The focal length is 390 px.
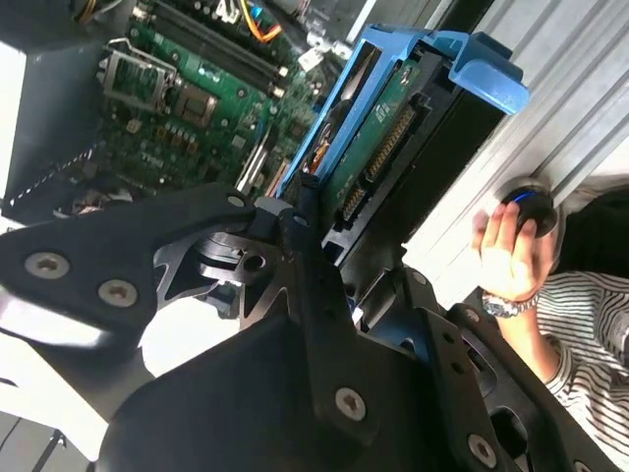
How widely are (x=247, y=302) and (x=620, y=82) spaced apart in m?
0.508

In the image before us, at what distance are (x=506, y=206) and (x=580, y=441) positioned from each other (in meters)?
0.431

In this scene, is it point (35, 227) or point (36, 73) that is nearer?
point (35, 227)

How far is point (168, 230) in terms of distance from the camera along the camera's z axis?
8.8 centimetres

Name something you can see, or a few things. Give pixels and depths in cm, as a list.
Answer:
- disk (383, 138): 11.8 cm

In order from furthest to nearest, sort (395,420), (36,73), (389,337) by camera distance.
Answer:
(36,73)
(389,337)
(395,420)

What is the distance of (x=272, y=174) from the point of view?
1.505ft

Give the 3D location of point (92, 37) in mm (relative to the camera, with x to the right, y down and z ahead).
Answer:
(-206, -184, 361)

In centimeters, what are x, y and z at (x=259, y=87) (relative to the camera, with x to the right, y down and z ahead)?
(-5.5, -15.4, 40.6)

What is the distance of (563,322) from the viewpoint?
0.739 metres

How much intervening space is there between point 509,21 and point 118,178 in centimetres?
45.6

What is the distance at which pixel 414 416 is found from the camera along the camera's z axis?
0.244 ft

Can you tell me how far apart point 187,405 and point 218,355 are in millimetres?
12

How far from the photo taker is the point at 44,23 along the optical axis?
332 mm

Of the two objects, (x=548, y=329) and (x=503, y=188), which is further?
(x=548, y=329)

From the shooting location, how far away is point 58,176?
399mm

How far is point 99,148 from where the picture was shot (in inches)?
17.75

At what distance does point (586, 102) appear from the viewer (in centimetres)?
43.2
